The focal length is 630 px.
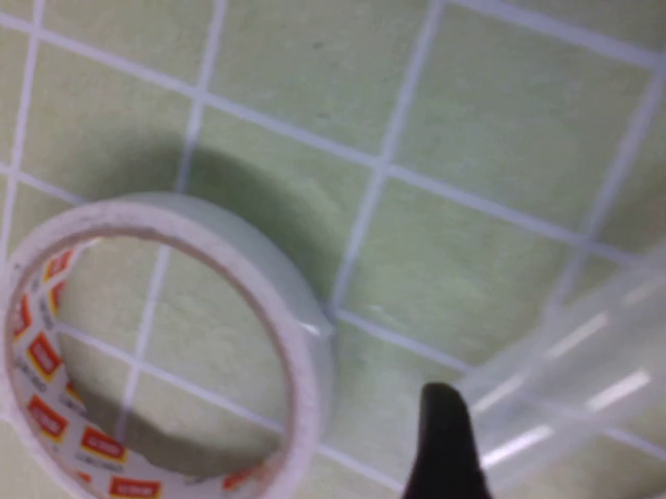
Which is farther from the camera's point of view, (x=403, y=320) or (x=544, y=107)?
(x=403, y=320)

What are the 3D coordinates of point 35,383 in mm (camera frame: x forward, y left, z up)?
(185, 85, -37)

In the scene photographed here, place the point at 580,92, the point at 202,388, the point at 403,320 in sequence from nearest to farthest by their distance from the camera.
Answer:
the point at 580,92, the point at 403,320, the point at 202,388

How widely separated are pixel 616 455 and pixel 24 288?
165mm

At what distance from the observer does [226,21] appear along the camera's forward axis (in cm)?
16.5

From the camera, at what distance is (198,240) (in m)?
0.152

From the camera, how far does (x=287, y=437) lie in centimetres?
16.6

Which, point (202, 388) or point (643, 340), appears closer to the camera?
point (643, 340)

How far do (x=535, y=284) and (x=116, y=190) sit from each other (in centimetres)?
11.9

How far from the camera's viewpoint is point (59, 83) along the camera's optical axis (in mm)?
182

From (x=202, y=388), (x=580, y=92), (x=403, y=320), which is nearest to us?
(x=580, y=92)

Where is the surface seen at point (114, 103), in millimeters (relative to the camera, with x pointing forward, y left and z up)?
(179, 59, 44)

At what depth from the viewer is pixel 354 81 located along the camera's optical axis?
16.0cm

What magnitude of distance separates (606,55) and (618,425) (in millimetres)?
90

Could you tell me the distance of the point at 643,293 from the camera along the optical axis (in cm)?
15.1

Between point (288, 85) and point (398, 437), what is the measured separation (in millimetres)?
102

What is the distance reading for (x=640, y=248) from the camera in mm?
151

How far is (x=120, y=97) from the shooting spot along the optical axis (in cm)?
17.8

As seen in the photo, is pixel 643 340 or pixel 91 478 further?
pixel 91 478

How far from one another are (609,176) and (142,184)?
12.3 centimetres

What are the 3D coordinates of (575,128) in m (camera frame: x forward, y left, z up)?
(0.149, -0.059, 0.031)

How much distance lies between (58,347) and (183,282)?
4.3 centimetres

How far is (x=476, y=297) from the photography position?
0.538 ft
